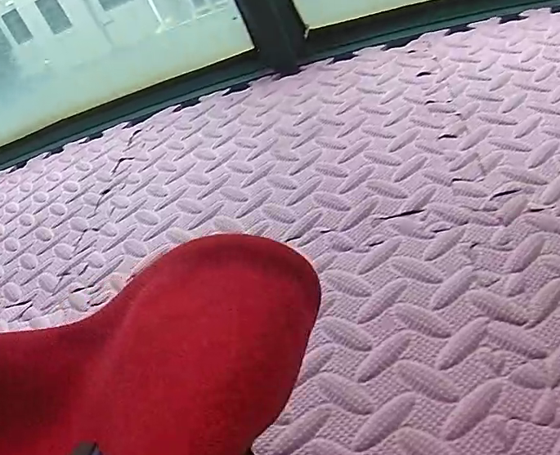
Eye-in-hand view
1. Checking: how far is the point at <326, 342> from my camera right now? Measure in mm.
Approximately 292 mm
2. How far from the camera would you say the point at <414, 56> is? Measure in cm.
Approximately 52.7 cm
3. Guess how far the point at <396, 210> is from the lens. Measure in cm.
Approximately 35.8 cm
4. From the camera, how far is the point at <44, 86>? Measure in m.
Approximately 0.690 m
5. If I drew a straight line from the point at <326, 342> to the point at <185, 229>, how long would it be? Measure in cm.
Approximately 16.7 cm
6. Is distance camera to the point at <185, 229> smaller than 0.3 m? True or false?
False
